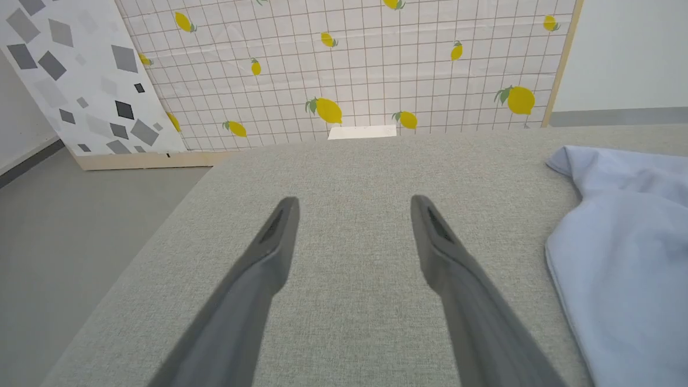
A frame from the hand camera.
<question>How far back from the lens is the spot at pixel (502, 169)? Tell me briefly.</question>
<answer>I'd say 32.1 cm.</answer>
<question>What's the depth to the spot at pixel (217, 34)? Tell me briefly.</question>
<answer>The camera is 80.0 cm from the spot at pixel (217, 34).</answer>
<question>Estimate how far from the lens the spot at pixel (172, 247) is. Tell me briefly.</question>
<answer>Looks like 30.8 cm.</answer>
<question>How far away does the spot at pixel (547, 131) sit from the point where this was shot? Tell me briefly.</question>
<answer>It's about 39.5 cm away.</answer>
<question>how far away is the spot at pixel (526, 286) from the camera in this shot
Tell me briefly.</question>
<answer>21.0 cm, roughly.</answer>
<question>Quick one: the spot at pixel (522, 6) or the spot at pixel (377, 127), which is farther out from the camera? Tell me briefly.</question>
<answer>It would be the spot at pixel (377, 127).</answer>
